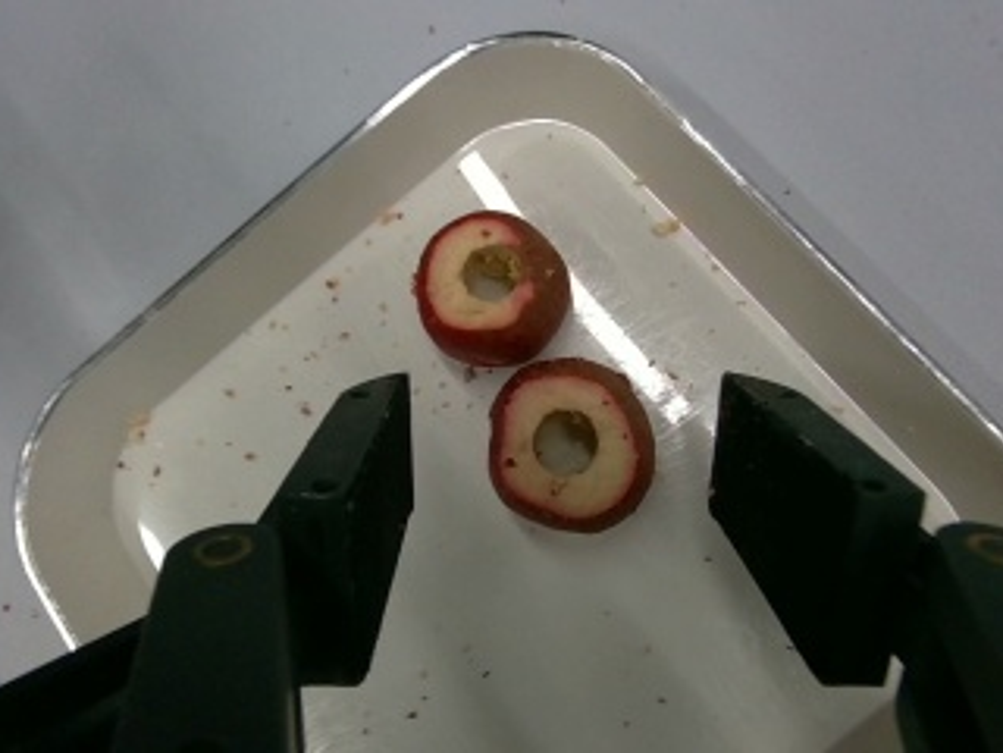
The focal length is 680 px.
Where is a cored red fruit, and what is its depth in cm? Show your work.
Pixel: (572, 431)
Endpoints: (572, 359), (572, 528)
Apparent size = 528 − 359 = 169 px
Actual size ≈ 2.8 cm
Distance from the camera = focal length × actual size / apparent size = 680 × 2.8 / 169 = 11.3 cm
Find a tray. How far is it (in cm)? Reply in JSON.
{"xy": [572, 641], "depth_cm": 12.7}
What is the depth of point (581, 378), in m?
0.11
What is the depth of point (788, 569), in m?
0.08
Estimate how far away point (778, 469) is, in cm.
8.3
